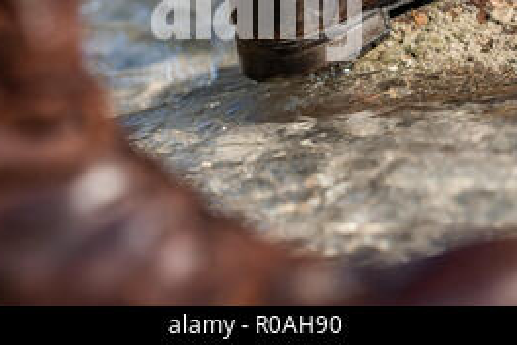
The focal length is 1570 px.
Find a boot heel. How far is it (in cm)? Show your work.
Location: (312, 49)
Edges: (241, 67), (388, 28)
Size in the image = √((388 - 241)² + (67 - 28)²) = 152 px
Physical size ≈ 10.9 cm
Depth = focal length × physical size / size in the image = 1570 × 10.9 / 152 = 112.6 cm
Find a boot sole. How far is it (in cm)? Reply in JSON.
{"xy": [382, 16], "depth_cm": 113.7}
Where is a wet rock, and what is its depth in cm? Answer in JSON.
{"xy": [504, 30], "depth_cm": 115.0}
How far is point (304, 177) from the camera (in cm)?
93.4
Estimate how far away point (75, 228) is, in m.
0.736
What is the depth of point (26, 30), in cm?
73.0
